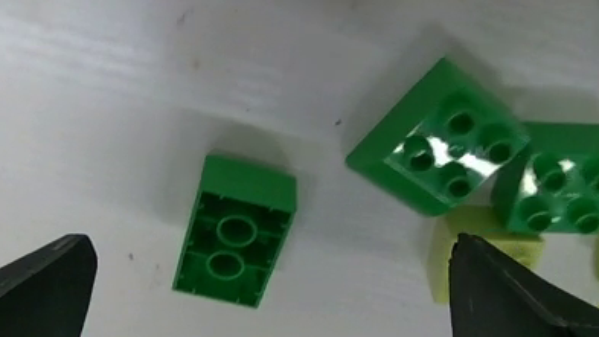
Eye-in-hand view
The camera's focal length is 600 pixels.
Question: If the pale yellow-green brick at pixel column 468, row 218 were picked up and set down at the green brick at pixel column 246, row 206, which way would it have moved across the image: left or right?
[1] left [2] right
Answer: [1]

Question: Is the green brick at pixel column 246, row 206 more than 2 cm in width?
[1] No [2] Yes
Answer: [2]

